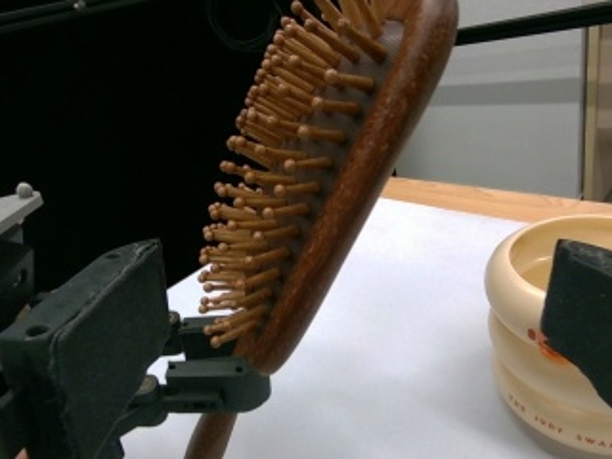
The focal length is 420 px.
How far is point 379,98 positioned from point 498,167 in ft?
5.140

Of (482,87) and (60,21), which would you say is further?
(482,87)

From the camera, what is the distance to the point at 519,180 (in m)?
1.460

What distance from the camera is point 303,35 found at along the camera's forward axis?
106 millimetres

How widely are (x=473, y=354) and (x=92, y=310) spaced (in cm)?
28.6

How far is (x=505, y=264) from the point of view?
22.0 cm

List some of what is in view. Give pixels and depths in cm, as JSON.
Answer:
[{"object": "bristles", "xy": [266, 205], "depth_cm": 11.7}]

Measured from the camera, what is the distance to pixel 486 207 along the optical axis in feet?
1.629

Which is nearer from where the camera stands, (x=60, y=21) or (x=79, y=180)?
(x=60, y=21)

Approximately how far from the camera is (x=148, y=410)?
0.522 ft

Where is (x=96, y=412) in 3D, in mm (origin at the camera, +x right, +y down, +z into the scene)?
(-34, 29, 67)

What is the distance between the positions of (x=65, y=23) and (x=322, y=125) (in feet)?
3.953

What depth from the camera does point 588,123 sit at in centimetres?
122.1

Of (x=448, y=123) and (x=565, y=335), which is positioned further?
(x=448, y=123)

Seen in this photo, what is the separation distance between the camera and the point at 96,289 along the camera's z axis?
7.2cm

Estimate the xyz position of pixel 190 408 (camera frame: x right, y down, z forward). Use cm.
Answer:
(-4.6, 7.1, 16.6)

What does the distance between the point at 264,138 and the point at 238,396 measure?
0.342ft

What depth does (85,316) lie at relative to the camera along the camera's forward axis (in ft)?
0.214
